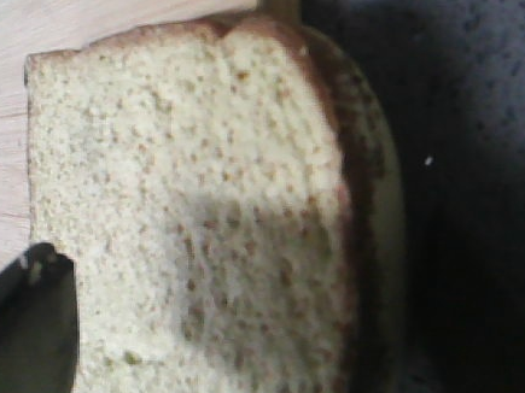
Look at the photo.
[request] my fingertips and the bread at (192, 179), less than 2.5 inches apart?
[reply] Yep
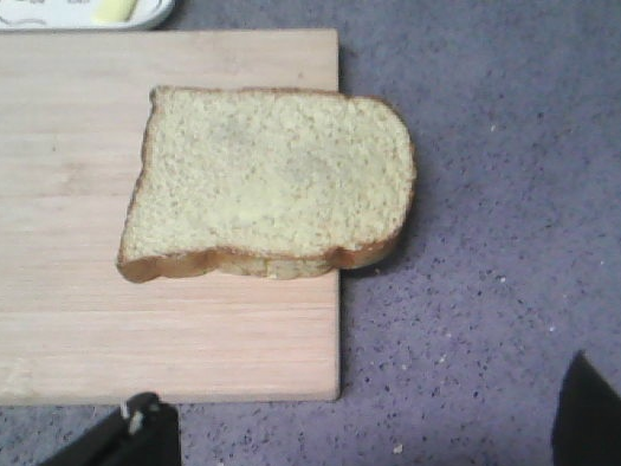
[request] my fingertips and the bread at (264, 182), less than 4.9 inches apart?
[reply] Nope
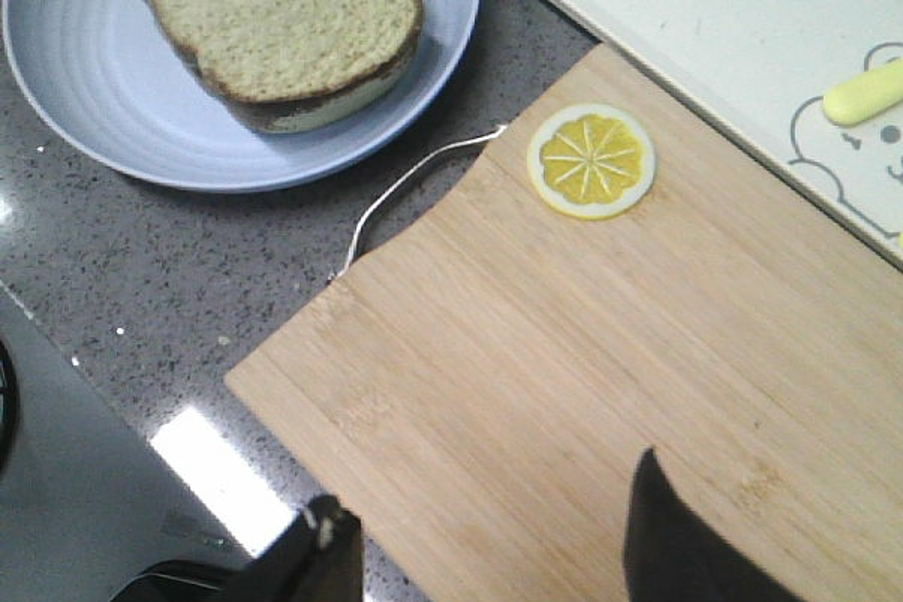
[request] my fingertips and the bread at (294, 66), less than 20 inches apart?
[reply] Yep
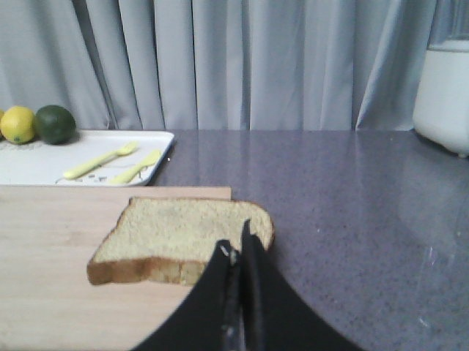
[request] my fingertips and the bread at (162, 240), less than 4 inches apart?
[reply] Nope
